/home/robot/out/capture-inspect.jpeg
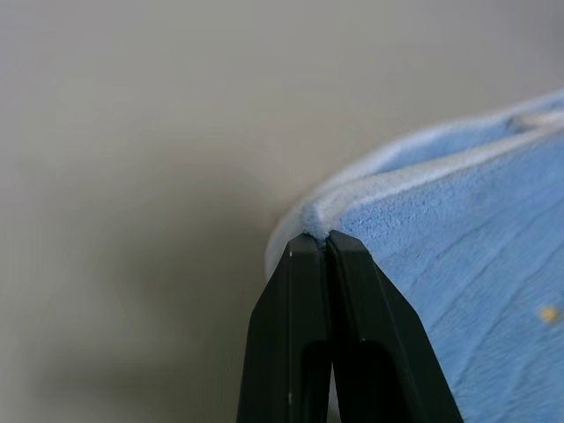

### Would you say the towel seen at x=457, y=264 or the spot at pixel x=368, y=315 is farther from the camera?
the towel seen at x=457, y=264

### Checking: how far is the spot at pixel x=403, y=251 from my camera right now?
11.2 centimeters

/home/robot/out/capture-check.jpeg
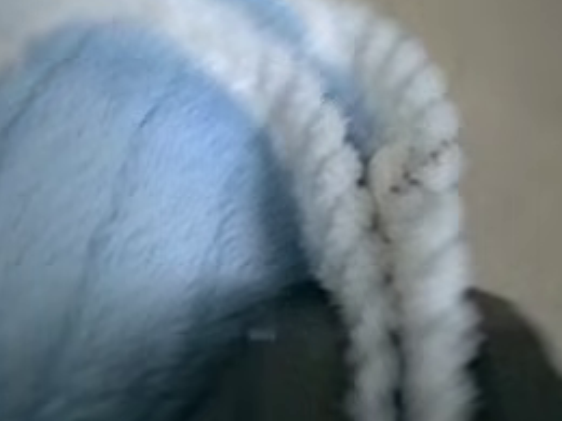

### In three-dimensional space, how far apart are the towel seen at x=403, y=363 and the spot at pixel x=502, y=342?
0.9 centimeters

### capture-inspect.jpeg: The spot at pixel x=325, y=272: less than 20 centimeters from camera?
yes

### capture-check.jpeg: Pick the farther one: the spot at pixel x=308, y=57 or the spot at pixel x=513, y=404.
the spot at pixel x=308, y=57

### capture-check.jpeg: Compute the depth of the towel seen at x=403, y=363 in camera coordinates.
7.0 centimeters

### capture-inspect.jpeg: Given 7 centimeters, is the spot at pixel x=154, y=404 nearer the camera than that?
no

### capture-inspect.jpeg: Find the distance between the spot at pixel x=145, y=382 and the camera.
9.8 centimeters

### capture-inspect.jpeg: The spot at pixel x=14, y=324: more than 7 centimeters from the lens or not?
yes

